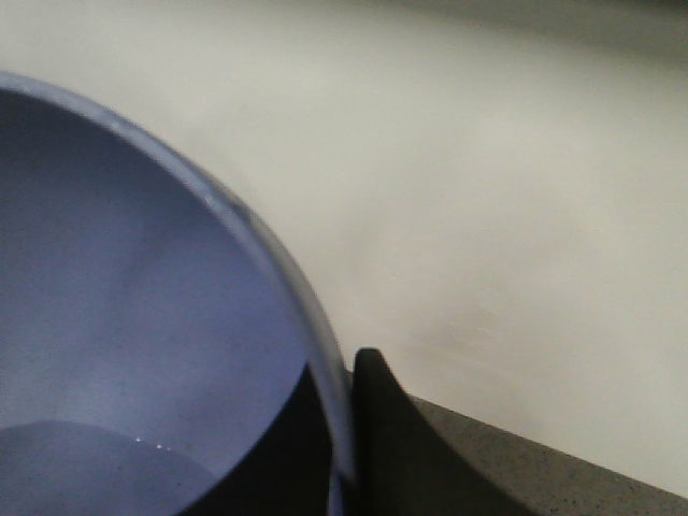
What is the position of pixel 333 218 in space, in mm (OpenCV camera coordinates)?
(-9, -18, 338)

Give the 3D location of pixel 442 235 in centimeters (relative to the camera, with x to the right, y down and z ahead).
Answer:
(5.7, -0.7, 32.1)

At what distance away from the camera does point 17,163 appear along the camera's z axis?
13.0 cm

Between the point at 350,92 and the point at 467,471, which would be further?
the point at 350,92

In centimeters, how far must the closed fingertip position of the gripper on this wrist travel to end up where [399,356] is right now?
28.2

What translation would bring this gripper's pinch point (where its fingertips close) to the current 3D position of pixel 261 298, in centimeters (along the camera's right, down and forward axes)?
(-2.4, -1.8, 2.3)

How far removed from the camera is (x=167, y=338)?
153 mm

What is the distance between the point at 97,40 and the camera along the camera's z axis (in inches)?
12.38

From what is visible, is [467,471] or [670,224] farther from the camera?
[670,224]

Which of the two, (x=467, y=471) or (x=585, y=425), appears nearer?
(x=467, y=471)

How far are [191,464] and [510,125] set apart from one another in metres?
0.214

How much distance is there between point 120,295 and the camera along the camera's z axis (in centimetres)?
15.2

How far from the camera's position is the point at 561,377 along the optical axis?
0.355 metres

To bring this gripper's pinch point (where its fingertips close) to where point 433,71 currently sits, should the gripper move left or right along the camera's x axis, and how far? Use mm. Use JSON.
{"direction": "right", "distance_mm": 43}

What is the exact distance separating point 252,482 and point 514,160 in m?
0.247

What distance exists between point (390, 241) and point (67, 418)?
0.216 metres

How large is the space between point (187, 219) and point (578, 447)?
14.03 inches

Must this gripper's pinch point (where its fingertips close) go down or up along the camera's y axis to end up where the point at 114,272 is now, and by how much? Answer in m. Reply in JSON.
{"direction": "up", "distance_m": 0.025}

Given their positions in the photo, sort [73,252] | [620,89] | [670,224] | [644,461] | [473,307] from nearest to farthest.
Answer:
[73,252], [620,89], [670,224], [473,307], [644,461]

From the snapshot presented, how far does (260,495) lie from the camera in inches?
2.55

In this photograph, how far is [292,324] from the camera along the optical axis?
14.2 centimetres

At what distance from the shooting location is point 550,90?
256mm

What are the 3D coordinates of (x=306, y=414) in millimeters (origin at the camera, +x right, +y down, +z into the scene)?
(-7, 27, 86)

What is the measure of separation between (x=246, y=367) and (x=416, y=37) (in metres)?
0.188

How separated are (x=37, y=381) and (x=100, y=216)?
5.5 cm

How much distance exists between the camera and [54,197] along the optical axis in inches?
5.37

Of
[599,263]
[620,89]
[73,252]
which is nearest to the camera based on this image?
[73,252]
